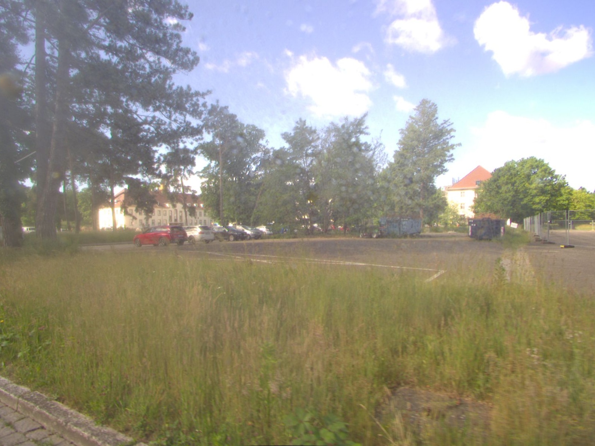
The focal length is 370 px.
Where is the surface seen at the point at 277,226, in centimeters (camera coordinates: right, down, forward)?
(-184, 30, 3421)

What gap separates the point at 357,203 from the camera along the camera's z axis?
30712 millimetres

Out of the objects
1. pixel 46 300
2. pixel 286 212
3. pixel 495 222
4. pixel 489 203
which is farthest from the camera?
pixel 489 203

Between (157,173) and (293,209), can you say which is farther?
(293,209)

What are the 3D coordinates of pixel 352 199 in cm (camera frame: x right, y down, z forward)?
(440, -179, 2963)

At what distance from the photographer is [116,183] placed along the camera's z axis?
46.8 metres

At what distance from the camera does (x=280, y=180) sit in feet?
111

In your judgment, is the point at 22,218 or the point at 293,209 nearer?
the point at 22,218

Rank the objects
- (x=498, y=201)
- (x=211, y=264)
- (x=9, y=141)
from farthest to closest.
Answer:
(x=498, y=201)
(x=9, y=141)
(x=211, y=264)

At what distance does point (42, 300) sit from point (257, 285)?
3.21 metres

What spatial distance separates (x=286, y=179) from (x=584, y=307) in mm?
28426

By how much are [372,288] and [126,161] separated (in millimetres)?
18188

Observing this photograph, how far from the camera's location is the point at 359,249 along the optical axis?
59.7 ft

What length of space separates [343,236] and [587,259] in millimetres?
18520

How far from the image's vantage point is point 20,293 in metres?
5.18

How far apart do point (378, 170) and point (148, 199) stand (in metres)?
27.5

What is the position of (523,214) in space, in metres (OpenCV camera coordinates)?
(43.92, -1.51, 73.12)

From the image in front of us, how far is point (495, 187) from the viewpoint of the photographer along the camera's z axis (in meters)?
68.7

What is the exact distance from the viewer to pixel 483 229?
28401 millimetres

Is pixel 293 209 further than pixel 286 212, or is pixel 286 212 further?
pixel 293 209

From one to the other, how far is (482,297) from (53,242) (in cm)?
1429

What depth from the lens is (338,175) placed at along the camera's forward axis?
29.8 metres

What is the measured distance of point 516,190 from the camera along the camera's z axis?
67556 millimetres
